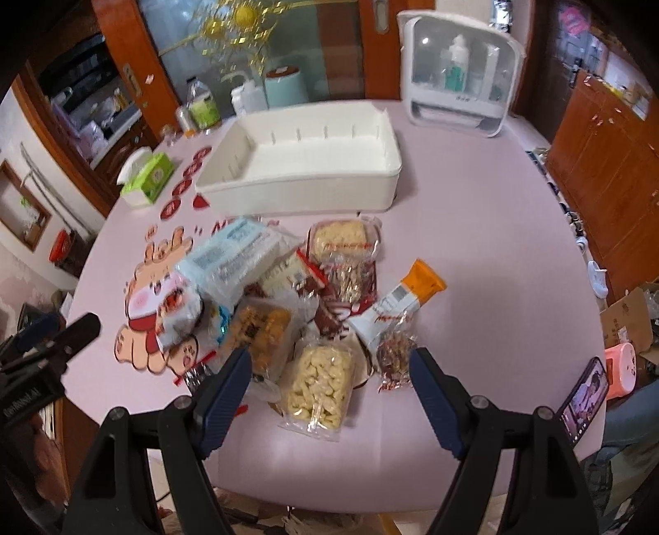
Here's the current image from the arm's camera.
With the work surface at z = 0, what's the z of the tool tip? 16.5 cm
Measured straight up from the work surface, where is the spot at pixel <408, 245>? 0.0 cm
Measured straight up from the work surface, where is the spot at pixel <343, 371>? 4.2 cm
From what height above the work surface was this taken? 29.6 cm
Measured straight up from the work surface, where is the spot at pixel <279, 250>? 2.5 cm
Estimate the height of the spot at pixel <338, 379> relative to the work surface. 4.3 cm
